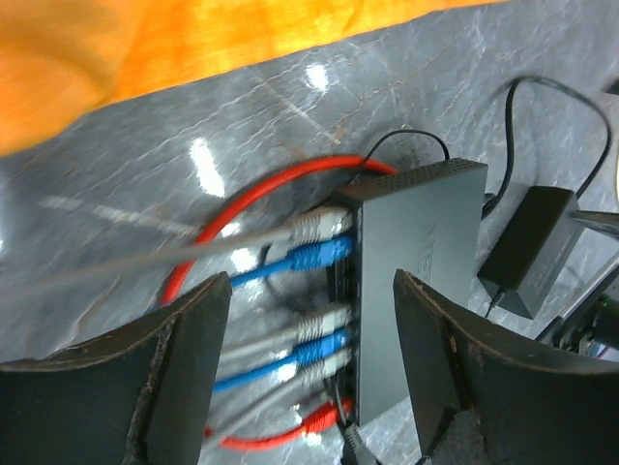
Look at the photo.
At what distance from the camera does the spot at pixel column 187, row 17 appear? 0.154 metres
Given the spot at pixel column 391, row 417 and the spot at pixel column 412, row 328, return the one farther from the camera. the spot at pixel column 391, row 417
The spot at pixel column 132, row 259 further away than the spot at pixel column 503, row 429? Yes or no? yes
What distance is the spot at pixel column 498, row 108 from the camera at? 0.294 metres
how far away is the spot at pixel column 412, row 328 from the spot at pixel column 391, row 417 0.221 metres
Find the distance between the spot at pixel column 302, row 228 and the camera. 0.175 metres
In the actual world, the spot at pixel column 503, row 429 is how far from the spot at pixel column 132, row 259? 0.153 metres
